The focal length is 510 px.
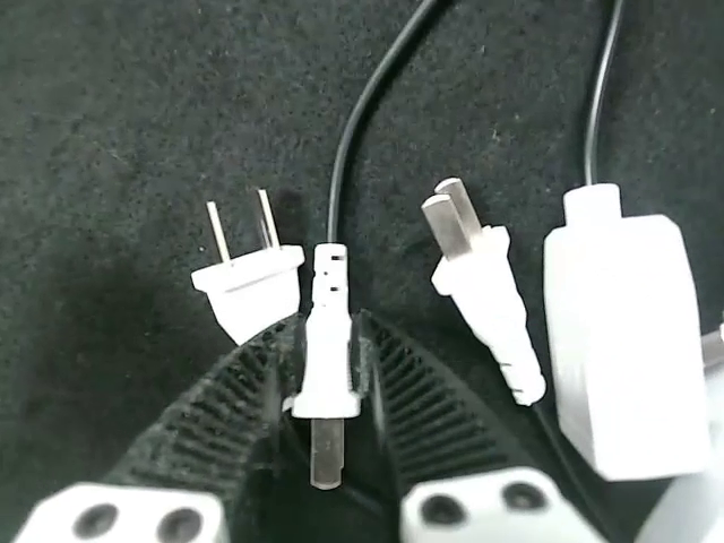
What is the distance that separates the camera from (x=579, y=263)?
0.104 m

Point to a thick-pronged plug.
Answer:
[489,296]

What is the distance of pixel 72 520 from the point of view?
7.2cm

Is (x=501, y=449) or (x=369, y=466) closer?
(x=501, y=449)

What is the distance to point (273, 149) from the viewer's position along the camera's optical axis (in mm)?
128

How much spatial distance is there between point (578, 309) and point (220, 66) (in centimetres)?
10.1

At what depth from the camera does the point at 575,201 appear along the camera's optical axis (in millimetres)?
108

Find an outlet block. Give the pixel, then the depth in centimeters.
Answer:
(622, 341), 9.9 centimeters

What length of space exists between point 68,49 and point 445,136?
0.322 feet

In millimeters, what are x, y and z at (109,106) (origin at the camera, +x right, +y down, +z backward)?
(-63, -40, -131)

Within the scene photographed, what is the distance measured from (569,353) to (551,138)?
5.0cm

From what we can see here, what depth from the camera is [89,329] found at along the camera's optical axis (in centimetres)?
13.5

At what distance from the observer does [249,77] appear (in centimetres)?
12.8

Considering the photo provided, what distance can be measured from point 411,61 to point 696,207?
0.247ft

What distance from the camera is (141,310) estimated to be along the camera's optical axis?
0.438 ft

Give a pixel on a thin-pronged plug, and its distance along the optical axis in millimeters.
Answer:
[243,282], 118 millimeters

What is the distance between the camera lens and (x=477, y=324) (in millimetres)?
115

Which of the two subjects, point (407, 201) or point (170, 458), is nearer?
point (170, 458)

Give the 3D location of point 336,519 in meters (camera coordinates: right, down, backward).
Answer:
(-0.005, 0.066, -0.132)
